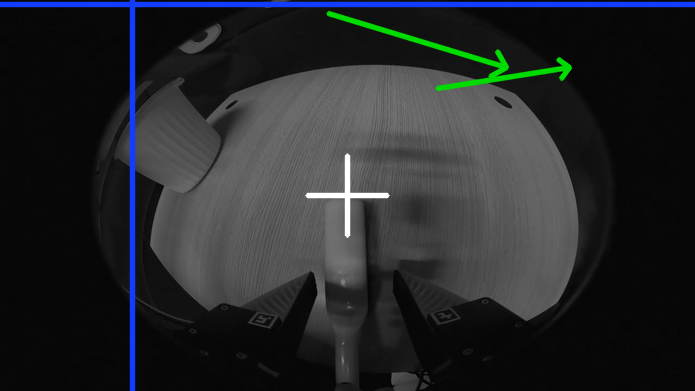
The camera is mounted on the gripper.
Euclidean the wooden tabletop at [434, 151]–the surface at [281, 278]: 27 cm.
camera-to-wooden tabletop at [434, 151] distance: 21 cm.
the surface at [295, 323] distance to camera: 8 cm.
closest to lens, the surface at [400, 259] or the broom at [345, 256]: The broom at [345, 256].
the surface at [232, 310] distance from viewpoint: 7 cm.
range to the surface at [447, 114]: 24 cm.
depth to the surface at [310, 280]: 14 cm.
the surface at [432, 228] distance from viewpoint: 17 cm.
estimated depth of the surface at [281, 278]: 18 cm.
